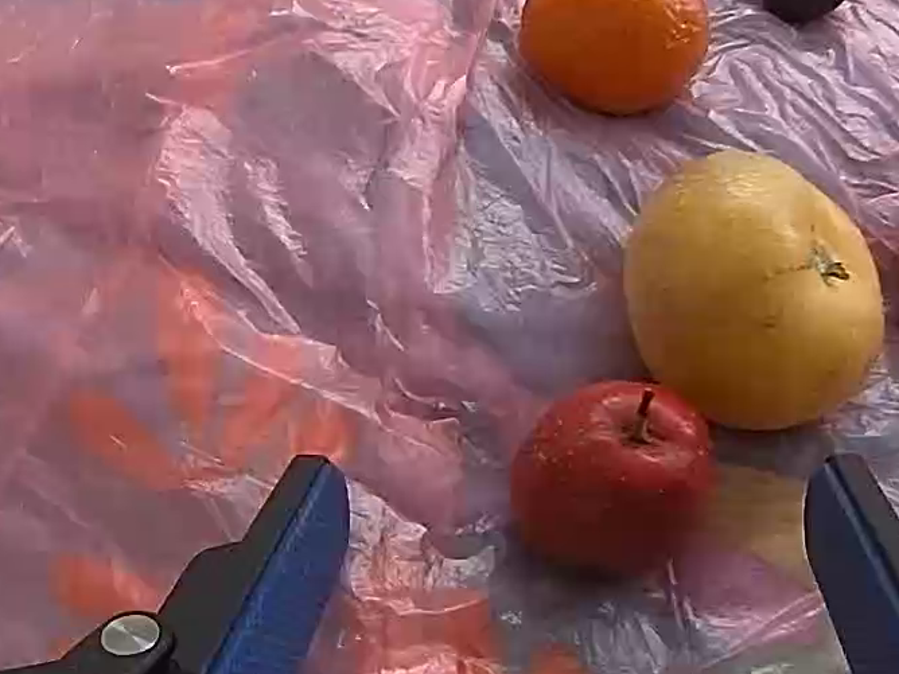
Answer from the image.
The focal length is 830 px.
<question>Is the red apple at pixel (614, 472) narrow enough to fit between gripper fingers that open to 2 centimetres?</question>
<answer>no</answer>
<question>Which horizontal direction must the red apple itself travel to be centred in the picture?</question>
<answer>left</answer>
